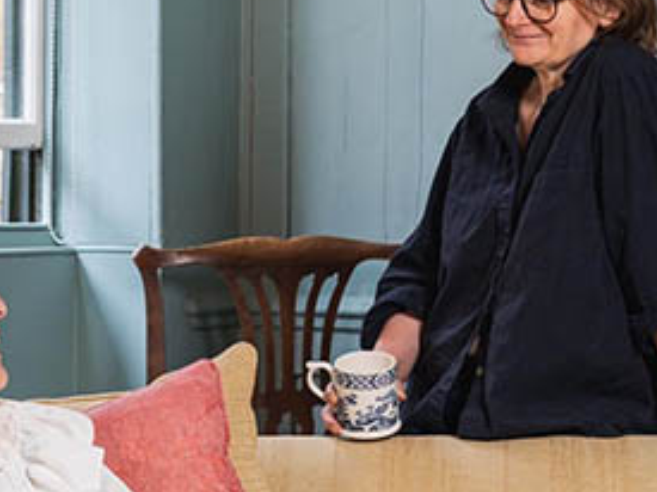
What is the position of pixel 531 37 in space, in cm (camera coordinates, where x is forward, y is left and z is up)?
(240, -30, 31)

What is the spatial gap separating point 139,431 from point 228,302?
193 cm

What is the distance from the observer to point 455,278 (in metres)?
2.48

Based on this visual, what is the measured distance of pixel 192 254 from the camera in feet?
10.8

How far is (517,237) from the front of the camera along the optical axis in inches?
93.0

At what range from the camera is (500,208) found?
2.43m

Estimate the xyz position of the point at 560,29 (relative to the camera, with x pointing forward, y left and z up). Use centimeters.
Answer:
(239, -34, 32)

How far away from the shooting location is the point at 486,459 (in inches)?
92.0

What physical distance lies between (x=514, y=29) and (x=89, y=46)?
1617 millimetres

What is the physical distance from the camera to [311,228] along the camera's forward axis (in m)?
3.99

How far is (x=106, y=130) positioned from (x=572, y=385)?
1.71m

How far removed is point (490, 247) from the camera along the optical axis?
2.44 meters

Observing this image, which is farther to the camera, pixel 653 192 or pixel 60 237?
pixel 60 237

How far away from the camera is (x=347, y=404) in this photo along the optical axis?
2.35m

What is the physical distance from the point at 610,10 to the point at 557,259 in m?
0.38

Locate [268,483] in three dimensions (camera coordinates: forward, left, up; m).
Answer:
(2.30, 0.08, -0.33)

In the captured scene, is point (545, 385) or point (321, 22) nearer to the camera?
point (545, 385)

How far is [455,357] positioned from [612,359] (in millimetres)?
238

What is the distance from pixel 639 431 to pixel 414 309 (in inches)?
16.0

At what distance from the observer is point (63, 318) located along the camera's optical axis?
12.3 ft
